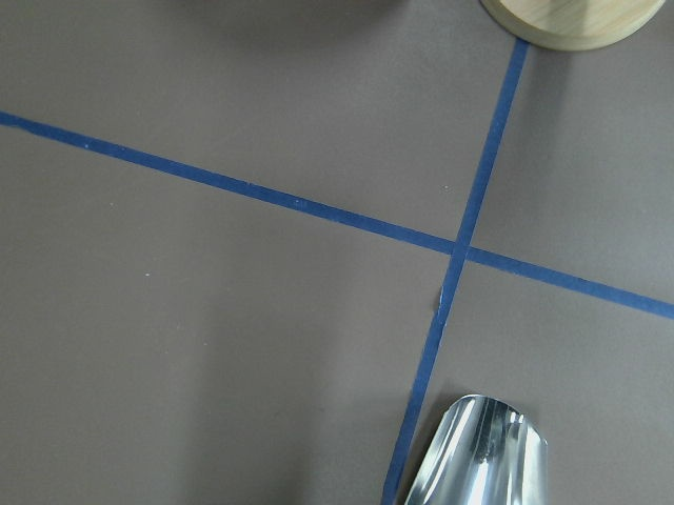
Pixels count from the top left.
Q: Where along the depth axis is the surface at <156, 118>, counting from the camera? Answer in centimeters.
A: The depth is 36.4 cm.
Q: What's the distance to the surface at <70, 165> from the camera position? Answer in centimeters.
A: Around 36.6 cm.
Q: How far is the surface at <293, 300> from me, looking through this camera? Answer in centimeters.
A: Maybe 35.4 cm.
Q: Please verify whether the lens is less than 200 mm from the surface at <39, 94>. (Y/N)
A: N.
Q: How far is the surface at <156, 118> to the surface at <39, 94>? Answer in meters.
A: About 0.094 m.
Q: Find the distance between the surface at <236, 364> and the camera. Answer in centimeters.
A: I'd say 35.5 cm.
